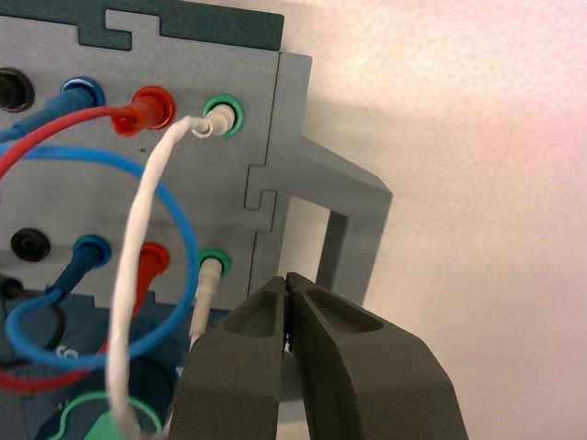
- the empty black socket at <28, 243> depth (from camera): 14.9 cm.
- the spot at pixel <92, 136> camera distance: 13.7 cm.
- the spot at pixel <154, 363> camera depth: 17.6 cm.
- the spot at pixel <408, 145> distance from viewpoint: 24.0 cm.
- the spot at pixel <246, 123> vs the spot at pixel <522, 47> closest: The spot at pixel <246, 123>.
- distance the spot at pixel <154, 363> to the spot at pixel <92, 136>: 10.5 cm.
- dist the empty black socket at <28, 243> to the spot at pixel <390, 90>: 19.8 cm.
